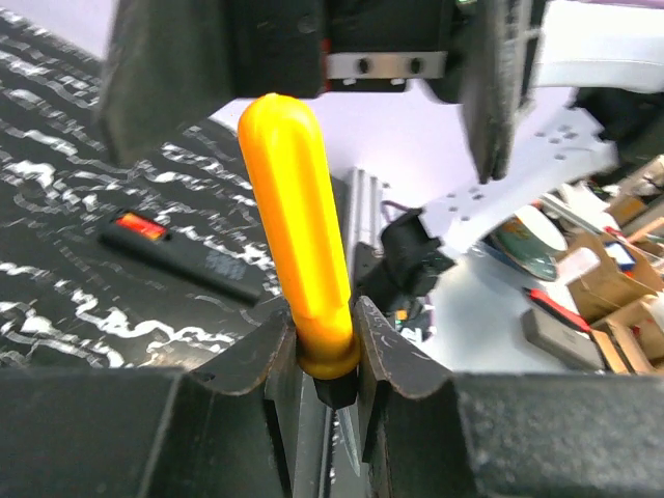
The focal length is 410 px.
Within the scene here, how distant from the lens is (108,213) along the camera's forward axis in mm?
450

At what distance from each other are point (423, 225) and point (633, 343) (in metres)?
2.669

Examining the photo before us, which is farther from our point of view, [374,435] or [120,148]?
[120,148]

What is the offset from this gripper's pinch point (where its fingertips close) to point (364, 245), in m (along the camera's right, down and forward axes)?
(0.051, -0.031, 0.489)

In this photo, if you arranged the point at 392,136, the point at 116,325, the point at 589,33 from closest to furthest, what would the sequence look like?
the point at 589,33
the point at 116,325
the point at 392,136

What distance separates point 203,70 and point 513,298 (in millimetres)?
780

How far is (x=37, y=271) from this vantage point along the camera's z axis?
373 mm

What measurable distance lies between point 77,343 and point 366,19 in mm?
353

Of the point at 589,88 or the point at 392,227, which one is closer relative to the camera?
the point at 589,88

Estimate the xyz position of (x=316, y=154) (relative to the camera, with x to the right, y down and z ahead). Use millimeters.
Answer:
(-3, -20, 82)

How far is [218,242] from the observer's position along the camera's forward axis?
19.86 inches

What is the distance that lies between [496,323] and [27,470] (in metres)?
0.752

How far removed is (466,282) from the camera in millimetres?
741

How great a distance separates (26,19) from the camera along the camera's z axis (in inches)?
22.86

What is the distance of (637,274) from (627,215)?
1386 millimetres

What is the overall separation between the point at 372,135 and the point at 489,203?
0.370m

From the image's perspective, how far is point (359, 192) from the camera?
2.458ft

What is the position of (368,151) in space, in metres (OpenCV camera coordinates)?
(0.068, -0.194, 0.778)

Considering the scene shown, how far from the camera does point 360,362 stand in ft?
0.366

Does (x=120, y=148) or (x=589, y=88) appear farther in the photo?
(x=589, y=88)

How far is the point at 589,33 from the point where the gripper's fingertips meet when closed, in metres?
0.299

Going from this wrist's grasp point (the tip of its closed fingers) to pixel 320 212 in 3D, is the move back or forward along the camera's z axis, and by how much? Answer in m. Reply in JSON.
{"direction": "back", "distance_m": 0.062}

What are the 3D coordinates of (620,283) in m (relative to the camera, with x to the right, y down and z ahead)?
(1.670, 0.180, 2.325)

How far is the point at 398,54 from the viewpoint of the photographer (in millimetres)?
157

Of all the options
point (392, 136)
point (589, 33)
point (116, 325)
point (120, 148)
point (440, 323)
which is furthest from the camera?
point (392, 136)

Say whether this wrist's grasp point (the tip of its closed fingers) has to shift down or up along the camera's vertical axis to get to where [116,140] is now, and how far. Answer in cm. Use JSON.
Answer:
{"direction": "up", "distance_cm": 4.7}

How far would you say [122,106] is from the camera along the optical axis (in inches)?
3.92
